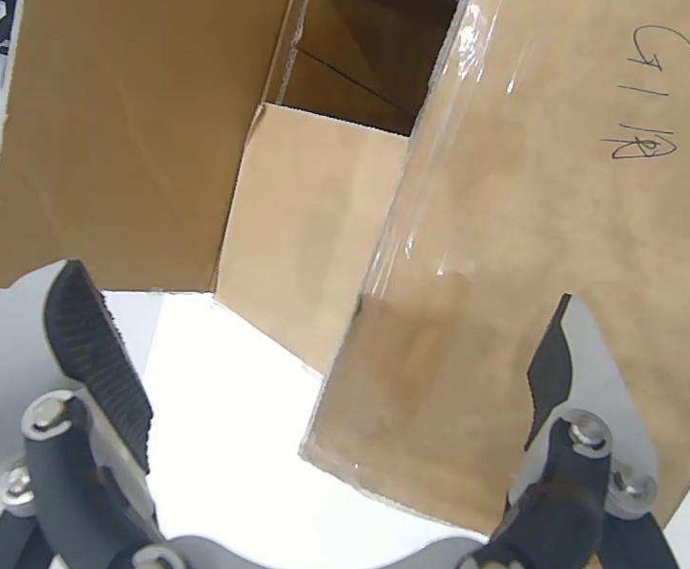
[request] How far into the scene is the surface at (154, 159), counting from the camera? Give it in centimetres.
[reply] 26.3
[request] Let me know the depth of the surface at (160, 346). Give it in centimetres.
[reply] 58.9
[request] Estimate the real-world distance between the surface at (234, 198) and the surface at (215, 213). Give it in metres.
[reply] 0.021
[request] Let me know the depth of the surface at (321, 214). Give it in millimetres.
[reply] 222
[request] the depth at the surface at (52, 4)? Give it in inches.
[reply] 8.9
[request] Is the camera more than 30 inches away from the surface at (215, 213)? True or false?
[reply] False
